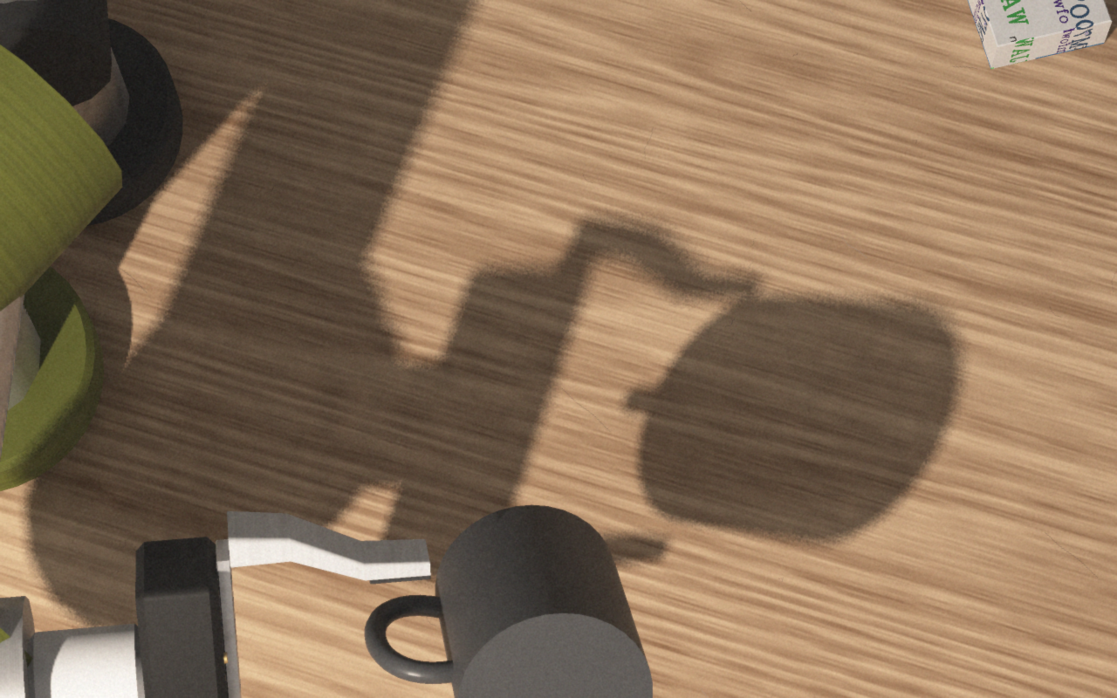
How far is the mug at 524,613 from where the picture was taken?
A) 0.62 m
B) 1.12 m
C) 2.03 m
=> B
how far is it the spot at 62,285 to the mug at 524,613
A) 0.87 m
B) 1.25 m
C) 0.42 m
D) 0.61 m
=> C
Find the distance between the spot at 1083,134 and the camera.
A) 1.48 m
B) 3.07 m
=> A
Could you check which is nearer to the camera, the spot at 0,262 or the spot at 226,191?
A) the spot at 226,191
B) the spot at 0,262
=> B
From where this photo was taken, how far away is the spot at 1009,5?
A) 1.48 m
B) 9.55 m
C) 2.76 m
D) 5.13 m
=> A
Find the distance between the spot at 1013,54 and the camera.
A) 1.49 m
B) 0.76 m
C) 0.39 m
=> A
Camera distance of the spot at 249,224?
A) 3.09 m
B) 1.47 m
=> B
